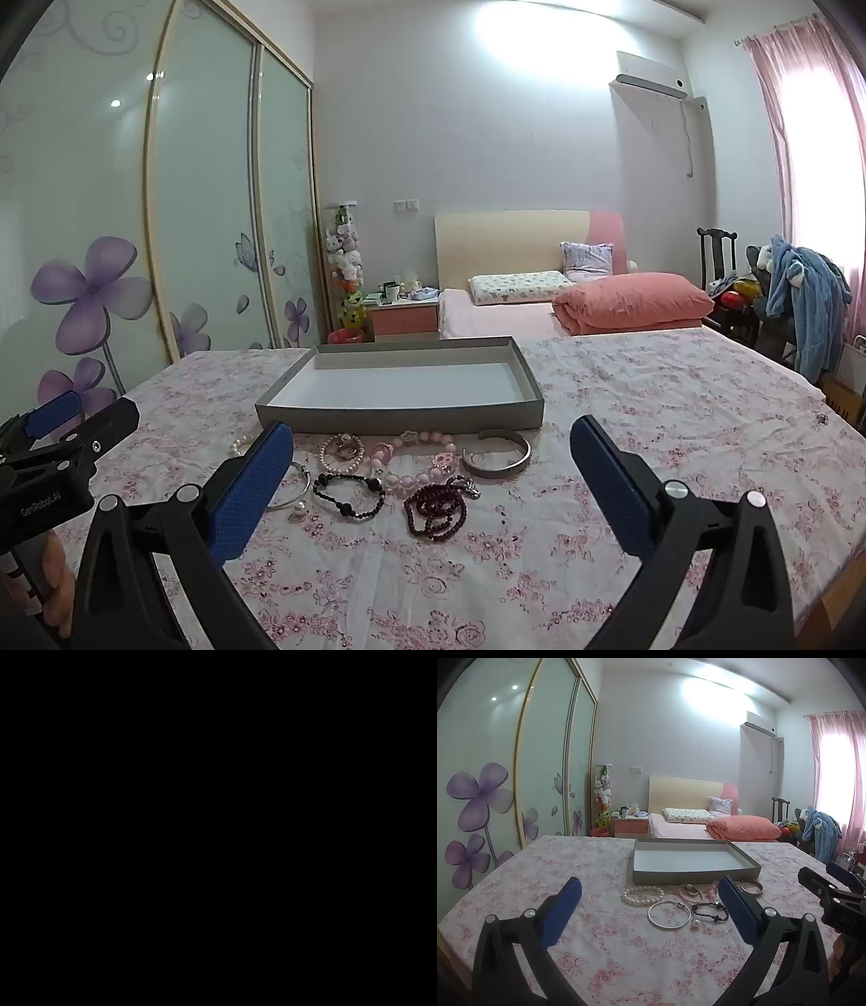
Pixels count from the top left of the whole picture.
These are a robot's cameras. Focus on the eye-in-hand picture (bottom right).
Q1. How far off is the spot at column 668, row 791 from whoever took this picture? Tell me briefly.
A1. Approximately 2.37 m.

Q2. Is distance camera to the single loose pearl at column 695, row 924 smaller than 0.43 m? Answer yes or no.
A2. Yes.

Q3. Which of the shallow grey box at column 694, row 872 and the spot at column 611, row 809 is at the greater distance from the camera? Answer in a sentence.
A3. The spot at column 611, row 809 sits farther back.

